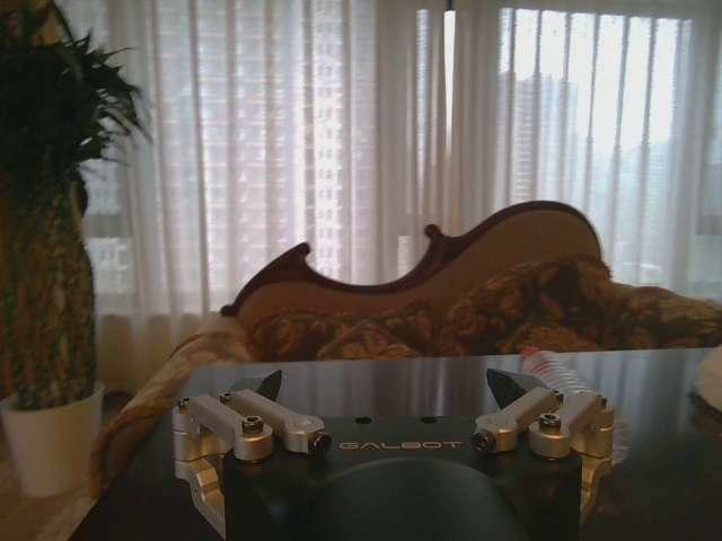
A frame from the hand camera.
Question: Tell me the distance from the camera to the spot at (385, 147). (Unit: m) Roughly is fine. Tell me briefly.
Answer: About 2.5 meters from the camera.

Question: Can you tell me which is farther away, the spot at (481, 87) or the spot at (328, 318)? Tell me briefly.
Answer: The spot at (481, 87) is further away.

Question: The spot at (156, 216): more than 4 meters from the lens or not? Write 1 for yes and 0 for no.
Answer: 0

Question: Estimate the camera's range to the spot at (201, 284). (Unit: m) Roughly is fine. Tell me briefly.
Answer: 2.4 meters from the camera.

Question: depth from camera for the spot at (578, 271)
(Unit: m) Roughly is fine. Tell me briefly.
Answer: That's 1.7 meters.

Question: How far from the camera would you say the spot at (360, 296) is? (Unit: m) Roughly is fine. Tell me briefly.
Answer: About 1.9 meters.

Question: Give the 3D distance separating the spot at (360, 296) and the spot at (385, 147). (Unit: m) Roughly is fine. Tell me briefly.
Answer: It's about 1.0 meters.

